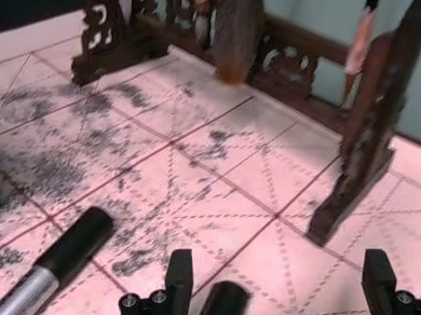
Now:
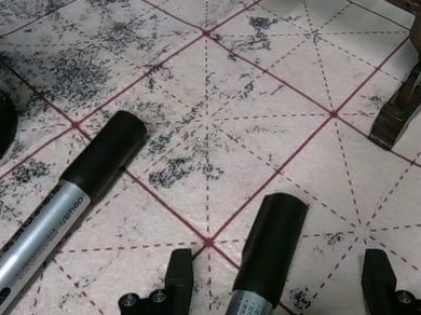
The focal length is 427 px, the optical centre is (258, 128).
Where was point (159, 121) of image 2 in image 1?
[125, 217]
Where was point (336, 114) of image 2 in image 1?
[279, 216]
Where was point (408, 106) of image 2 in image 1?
[335, 210]
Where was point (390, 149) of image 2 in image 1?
[322, 247]
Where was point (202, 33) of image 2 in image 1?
[168, 143]
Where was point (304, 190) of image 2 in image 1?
[248, 281]
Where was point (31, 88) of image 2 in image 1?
[13, 184]
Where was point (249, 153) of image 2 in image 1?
[202, 247]
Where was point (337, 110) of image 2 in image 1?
[280, 212]
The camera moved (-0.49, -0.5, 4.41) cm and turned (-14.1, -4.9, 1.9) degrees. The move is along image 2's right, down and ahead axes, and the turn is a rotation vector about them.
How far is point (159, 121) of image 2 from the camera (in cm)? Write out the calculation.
Same point in image 1: (125, 217)
Lens distortion: small
With the camera's turn undone = (125, 217) rotated by (14.1, 4.9, -1.9) degrees = (168, 113)
Shift in x = 168 − 159 = 9 px, too small to triangulate
Depth by eye ≈ 22.5 cm
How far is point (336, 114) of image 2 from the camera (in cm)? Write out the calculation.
Same point in image 1: (279, 216)
Lens distortion: small
With the camera's turn undone = (279, 216) rotated by (14.1, 4.9, -1.9) degrees = (316, 109)
Shift in x = 316 − 336 = -20 px
Pixels from centre = 316 − 258 = 58 px
Depth = (focal length × move right − pixels from centre × move ahead) / shift = (427 × (-0.49) − 58 × 4.41) / (-20) = (-209.23 − 255.78) / (-20) = -465.01 / (-20) = 23.3 cm
